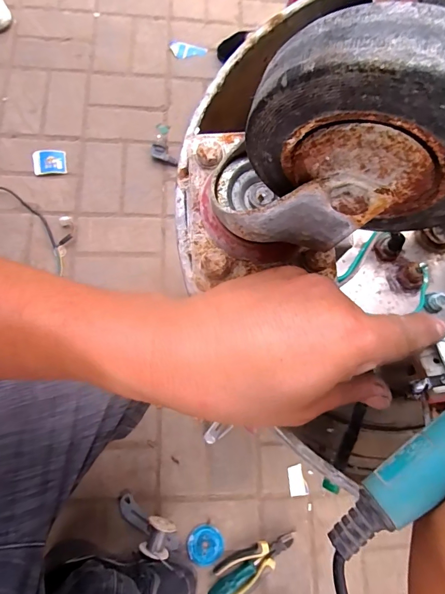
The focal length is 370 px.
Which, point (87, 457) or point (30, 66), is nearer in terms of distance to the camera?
point (87, 457)

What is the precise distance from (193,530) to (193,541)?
0.059 ft

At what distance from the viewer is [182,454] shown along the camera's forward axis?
0.742m

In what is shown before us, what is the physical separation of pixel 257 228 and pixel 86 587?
0.611 meters

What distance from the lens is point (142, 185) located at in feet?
2.905

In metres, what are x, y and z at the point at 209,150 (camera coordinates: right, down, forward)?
(-0.008, -0.089, 0.226)

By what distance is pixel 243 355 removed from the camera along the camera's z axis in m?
0.150

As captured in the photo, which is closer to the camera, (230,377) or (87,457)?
(230,377)

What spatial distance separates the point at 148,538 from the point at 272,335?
705 millimetres

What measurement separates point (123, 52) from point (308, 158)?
1.075 m

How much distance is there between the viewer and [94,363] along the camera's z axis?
164 mm

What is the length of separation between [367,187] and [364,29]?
0.050 meters

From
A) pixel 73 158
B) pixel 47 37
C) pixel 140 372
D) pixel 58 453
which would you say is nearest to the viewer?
pixel 140 372

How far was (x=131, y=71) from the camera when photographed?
98.2 centimetres

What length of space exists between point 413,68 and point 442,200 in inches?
2.42

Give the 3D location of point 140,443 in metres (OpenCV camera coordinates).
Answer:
(-0.162, 0.291, 0.739)

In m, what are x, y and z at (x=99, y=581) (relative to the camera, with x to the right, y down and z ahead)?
(-0.179, 0.414, 0.542)

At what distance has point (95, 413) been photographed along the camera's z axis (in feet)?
1.584

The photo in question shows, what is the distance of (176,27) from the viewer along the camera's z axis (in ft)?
3.505

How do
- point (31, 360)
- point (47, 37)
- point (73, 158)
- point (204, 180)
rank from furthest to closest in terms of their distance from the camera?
point (47, 37) > point (73, 158) > point (204, 180) > point (31, 360)

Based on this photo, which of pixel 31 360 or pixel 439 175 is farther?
pixel 31 360

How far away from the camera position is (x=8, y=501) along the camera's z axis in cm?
39.1

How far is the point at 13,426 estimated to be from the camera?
0.434 metres
